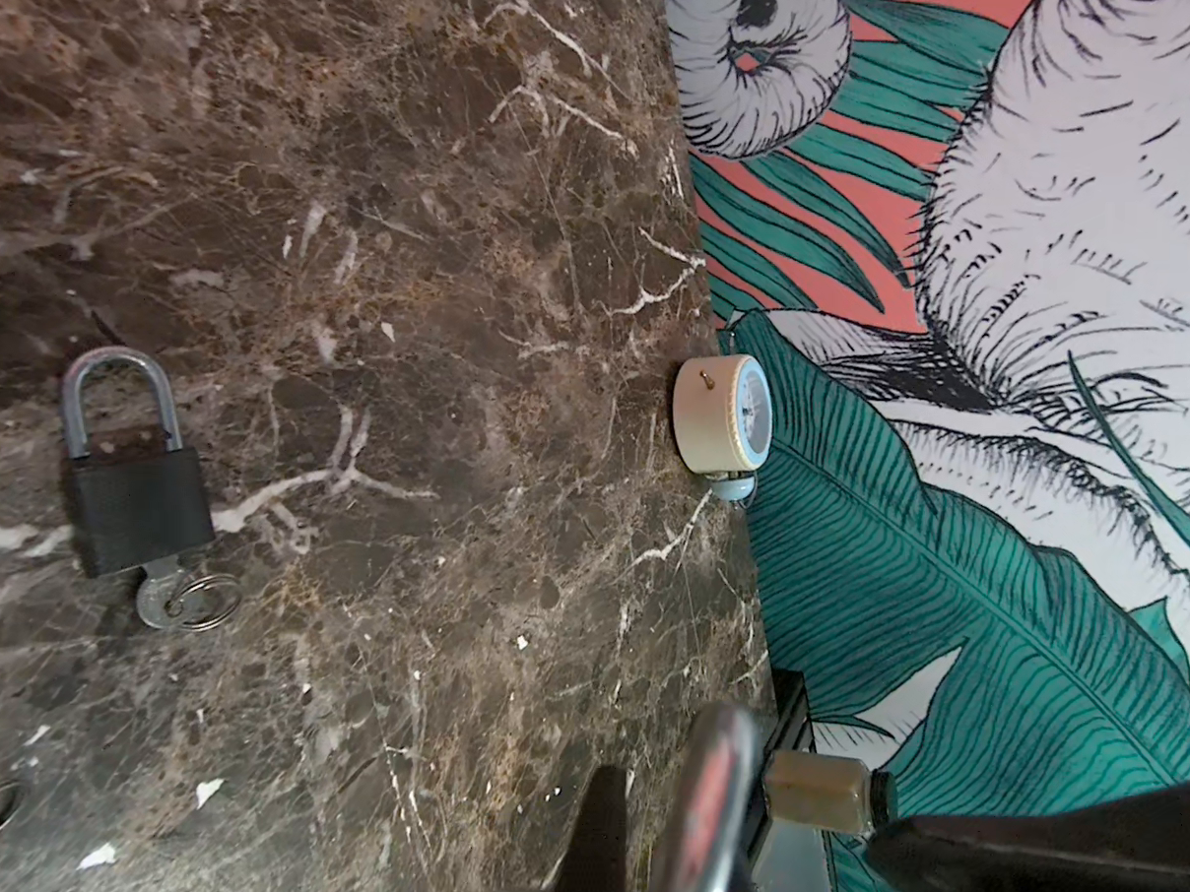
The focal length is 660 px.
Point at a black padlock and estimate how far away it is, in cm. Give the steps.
Pixel: (136, 500)
Endpoints: (102, 347), (151, 561)
Apparent span = √((151 − 102)² + (561 − 347)²) = 220 px
True span ≈ 5.9 cm
Distance = focal length × true span ÷ apparent span = 660 × 5.9 ÷ 220 = 17.7 cm
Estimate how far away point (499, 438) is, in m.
0.34
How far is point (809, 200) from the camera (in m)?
0.61
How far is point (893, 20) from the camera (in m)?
0.56
